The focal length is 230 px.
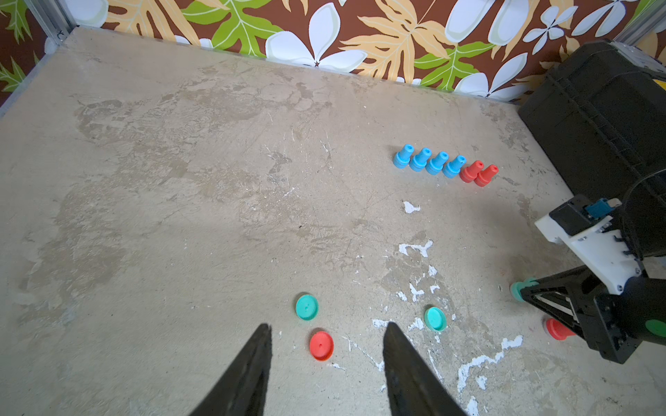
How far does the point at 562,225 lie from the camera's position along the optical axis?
26.3cm

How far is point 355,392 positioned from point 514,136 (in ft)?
2.08

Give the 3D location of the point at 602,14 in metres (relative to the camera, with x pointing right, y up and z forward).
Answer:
(0.618, 0.404, 0.528)

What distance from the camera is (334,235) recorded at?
32.6 cm

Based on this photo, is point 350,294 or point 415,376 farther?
point 350,294

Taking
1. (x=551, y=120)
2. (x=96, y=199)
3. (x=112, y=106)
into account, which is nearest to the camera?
(x=96, y=199)

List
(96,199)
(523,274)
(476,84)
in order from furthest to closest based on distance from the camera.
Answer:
(476,84)
(523,274)
(96,199)

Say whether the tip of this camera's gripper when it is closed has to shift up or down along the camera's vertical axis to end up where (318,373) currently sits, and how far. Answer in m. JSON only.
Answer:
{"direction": "down", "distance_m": 0.115}

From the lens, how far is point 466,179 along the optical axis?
43.9 cm

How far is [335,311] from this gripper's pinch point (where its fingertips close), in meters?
0.20

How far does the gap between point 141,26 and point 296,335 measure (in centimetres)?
59.7

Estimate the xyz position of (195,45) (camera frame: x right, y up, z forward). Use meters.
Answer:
(-0.281, 0.311, 0.487)

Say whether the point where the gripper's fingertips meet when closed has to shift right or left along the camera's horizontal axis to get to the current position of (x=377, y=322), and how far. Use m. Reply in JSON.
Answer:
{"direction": "right", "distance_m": 0.058}

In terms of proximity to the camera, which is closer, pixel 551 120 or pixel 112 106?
pixel 112 106

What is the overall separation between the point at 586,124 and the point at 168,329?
0.78 metres

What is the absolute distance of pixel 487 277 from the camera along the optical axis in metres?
0.35

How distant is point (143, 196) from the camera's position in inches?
11.44

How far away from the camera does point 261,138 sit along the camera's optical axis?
37.9 cm

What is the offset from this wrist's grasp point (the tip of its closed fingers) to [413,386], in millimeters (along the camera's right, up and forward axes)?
(23, 3, -31)

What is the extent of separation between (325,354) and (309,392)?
3.5cm

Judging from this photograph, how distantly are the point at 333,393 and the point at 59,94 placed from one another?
1.699 feet

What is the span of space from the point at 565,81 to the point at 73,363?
0.90 metres

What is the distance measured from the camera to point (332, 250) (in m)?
0.31

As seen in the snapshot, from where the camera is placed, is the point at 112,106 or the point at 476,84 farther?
the point at 476,84

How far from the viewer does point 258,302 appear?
0.26 meters

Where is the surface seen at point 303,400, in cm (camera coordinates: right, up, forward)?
(-2.6, -18.1, 23.1)

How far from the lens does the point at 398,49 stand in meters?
0.54
